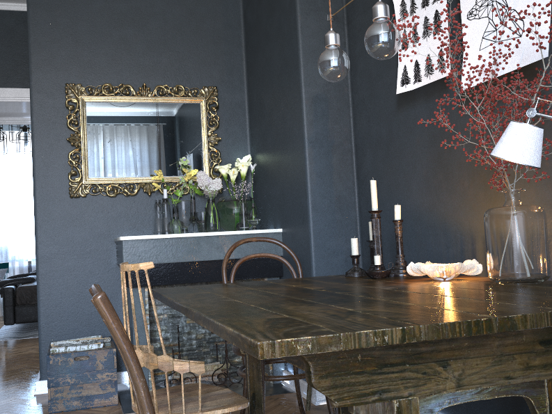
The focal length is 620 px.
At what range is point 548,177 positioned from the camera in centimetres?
194

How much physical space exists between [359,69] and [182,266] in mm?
1547

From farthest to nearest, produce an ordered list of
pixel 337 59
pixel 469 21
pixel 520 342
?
pixel 469 21
pixel 337 59
pixel 520 342

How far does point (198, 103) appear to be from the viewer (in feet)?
14.4

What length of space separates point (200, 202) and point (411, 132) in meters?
1.86

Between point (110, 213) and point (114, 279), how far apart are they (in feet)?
1.47

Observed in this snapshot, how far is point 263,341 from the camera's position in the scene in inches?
41.5

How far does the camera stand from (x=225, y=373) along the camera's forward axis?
3.97 metres

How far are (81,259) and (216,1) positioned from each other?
2082 mm

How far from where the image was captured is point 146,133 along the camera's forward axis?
425 cm

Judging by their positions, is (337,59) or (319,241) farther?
(319,241)

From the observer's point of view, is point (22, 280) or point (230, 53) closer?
point (230, 53)

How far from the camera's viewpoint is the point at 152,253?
363 cm

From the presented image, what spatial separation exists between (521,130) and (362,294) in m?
0.65

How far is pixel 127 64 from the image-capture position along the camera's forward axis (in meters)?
4.27

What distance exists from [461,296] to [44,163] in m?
3.20

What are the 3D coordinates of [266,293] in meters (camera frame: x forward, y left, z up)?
(2.01, 0.03, -0.28)

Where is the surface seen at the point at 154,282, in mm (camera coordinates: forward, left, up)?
(3642, 723, -450)

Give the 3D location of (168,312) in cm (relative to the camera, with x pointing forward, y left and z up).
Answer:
(419, 73, -72)

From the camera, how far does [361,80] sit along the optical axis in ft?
11.2

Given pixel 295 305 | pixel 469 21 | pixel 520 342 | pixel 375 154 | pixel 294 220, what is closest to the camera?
pixel 520 342

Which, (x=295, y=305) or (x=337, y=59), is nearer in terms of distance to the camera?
(x=295, y=305)

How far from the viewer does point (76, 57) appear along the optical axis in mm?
4164
